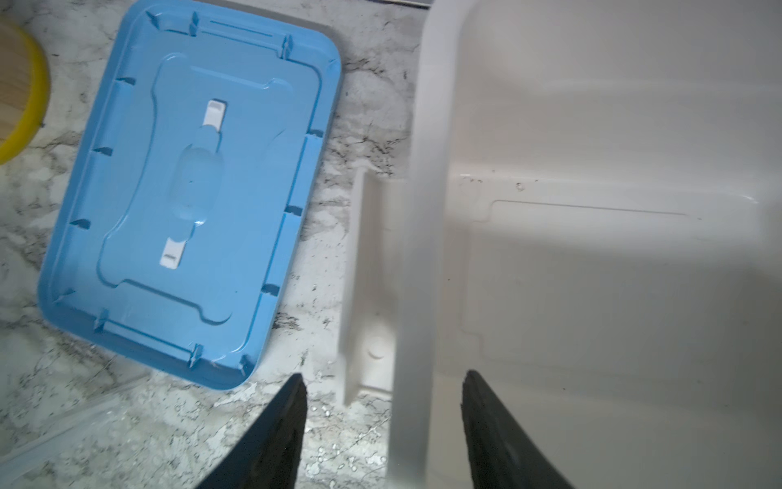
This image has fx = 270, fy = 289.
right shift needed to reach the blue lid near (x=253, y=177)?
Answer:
no
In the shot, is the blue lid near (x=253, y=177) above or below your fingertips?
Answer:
The blue lid near (x=253, y=177) appears above the fingertips in the shot.
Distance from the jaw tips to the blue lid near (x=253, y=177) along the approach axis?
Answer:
Estimated 8.2 in.
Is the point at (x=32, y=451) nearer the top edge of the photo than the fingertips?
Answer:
No.
